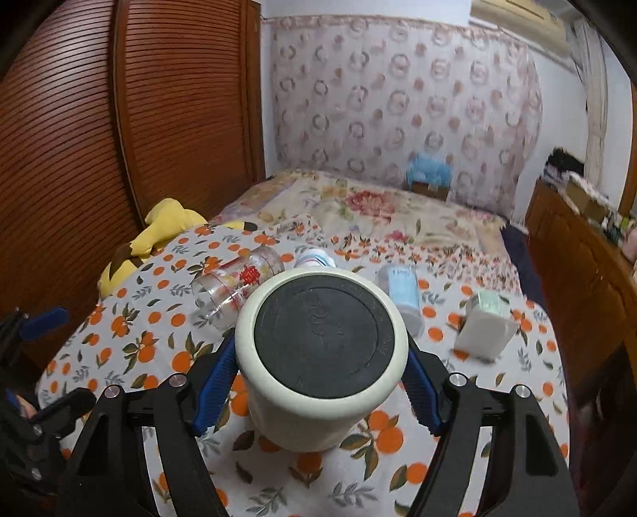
> 20 centimeters — is the point at (442, 332) closer than that to the camera?
(A) No
(B) Yes
(A) No
> 78 centimeters — is the point at (506, 147) closer than that to the camera?
(A) Yes
(B) No
(B) No
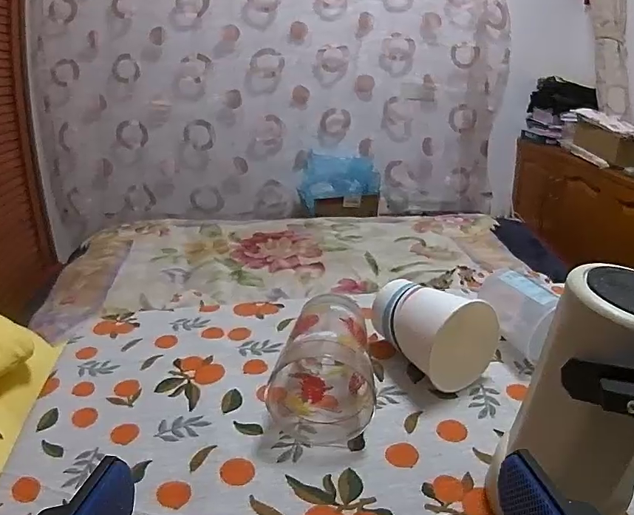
> 100 centimeters — is the point at (505, 59) closer than that to the camera?
(A) Yes
(B) No
(B) No
> 70 centimeters — is the point at (15, 194) closer than that to the camera?
(A) No
(B) Yes
(A) No
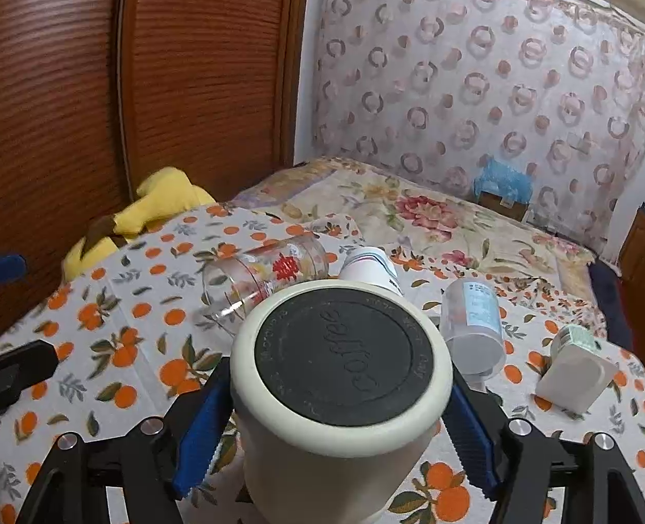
> 300 centimeters — is the point at (316, 155) closer than that to the camera?
(A) No
(B) Yes
(B) Yes
> 60 centimeters — is the point at (502, 62) closer than that to the camera?
(A) No
(B) Yes
(A) No
